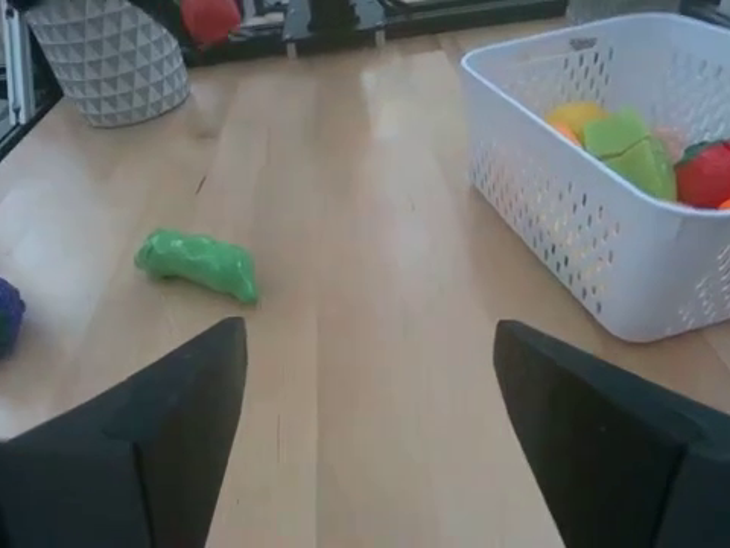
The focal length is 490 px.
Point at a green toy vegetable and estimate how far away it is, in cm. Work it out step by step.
Position in the image: (195, 258)
Endpoints: (195, 281), (208, 237)
Span in pixels = √((208 - 195)² + (281 - 237)²) = 46 px
True span ≈ 2.8 cm
Distance = focal length · true span / span in pixels = 490 · 2.8 / 46 = 29.8 cm
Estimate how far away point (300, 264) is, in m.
0.317
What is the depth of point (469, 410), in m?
0.227
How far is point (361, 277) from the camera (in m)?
0.300
